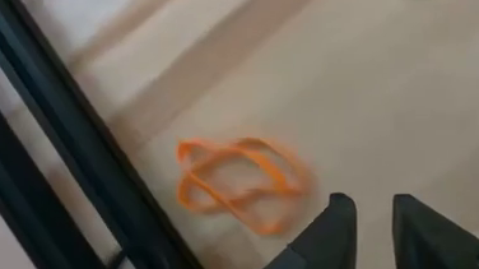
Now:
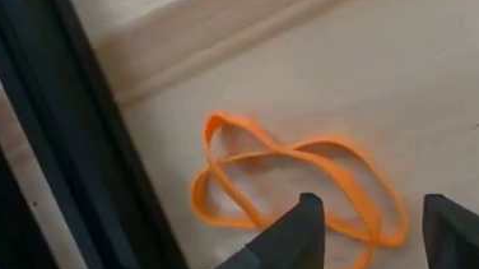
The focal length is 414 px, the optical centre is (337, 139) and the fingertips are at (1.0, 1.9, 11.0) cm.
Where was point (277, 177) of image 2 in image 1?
[224, 170]
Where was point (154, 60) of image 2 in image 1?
[143, 122]
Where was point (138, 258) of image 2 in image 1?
[152, 235]
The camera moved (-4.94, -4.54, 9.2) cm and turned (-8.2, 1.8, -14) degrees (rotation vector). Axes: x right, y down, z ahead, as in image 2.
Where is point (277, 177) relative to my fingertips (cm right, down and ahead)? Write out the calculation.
Match in image 1: (224, 170)
Lens distortion: small
Corrected for the turn = (224, 170) rotated by (8.2, -1.8, 14) degrees = (213, 81)
Disparity in y = 81 - 177 = -96 px
Pixels from centre = 81 - 139 = -58 px
Depth = (focal length × move down - pixels from centre × move ahead) / disparity = (414 × (-4.54) - (-58) × 9.2) / (-96) = (-1879.56 - (-533.6)) / (-96) = -1345.96 / (-96) = 14.0 cm
Right of the camera = (x - centre x) × depth / focal length = (277 - 337) × 14.0 / 414 = -2.0 cm
Down from the camera = (y - centre y) × depth / focal length = (177 - 139) × 14.0 / 414 = 1.3 cm
Offset = (right, down, depth) - fingertips = (-2.0, 1.3, 14.0) - (1.0, 1.9, 11.0) = (-3.0, -0.6, 3.0) cm
Would the fingertips close on that exact spot? no
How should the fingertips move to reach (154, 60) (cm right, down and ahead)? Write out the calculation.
Match in image 1: (143, 122)
Lens distortion: small
Corrected for the turn = (143, 122) rotated by (8.2, -1.8, 14) degrees = (140, 11)
Disparity in y = 11 - 60 = -49 px
Pixels from centre = 11 - 139 = -128 px
Depth = (focal length × move down - pixels from centre × move ahead) / disparity = (414 × (-4.54) - (-128) × 9.2) / (-49) = (-1879.56 - (-1177.6)) / (-49) = -701.96 / (-49) = 14.3 cm
Right of the camera = (x - centre x) × depth / focal length = (154 - 337) × 14.3 / 414 = -6.3 cm
Down from the camera = (y - centre y) × depth / focal length = (60 - 139) × 14.3 / 414 = -2.7 cm
Offset = (right, down, depth) - fingertips = (-6.3, -2.7, 14.3) - (1.0, 1.9, 11.0) = (-7.3, -4.6, 3.3) cm
Would the fingertips close on that exact spot? no
